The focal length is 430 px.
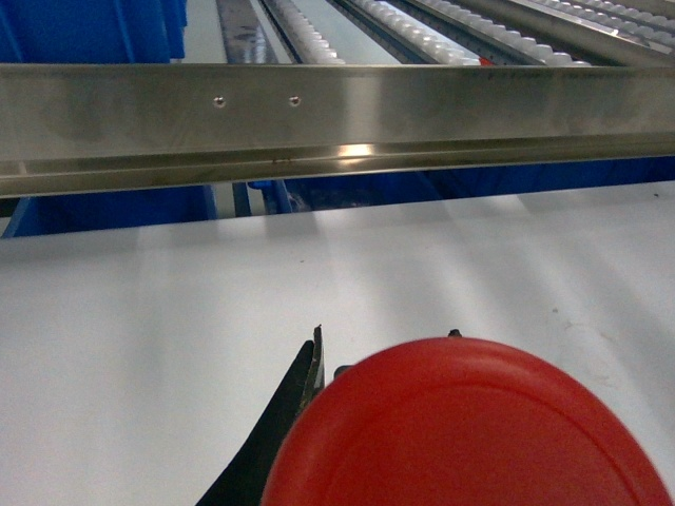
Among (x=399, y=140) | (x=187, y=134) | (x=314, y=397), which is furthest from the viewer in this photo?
(x=399, y=140)

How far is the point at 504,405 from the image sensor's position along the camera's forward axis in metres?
0.073

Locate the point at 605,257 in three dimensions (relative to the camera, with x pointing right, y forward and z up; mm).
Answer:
(301, 492, 8)

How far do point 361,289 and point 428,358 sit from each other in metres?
0.339

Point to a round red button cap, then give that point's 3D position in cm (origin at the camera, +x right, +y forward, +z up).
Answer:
(465,432), at (2.3, 8.4, -3.3)

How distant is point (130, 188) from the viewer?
0.358m

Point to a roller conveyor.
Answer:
(422, 26)

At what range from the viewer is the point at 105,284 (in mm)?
388

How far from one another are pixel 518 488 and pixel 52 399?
35.9cm

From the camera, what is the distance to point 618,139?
1.501ft

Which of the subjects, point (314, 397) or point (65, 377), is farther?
point (65, 377)

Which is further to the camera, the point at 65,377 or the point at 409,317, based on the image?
the point at 409,317

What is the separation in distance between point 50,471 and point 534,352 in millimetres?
394

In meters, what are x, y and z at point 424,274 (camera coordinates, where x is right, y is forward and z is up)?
(0.080, 0.441, -0.011)

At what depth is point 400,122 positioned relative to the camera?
1.225 ft

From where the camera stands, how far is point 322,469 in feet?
0.307

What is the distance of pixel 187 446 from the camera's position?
1.005 feet

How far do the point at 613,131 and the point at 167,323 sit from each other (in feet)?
1.581

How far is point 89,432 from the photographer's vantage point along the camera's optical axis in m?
0.305
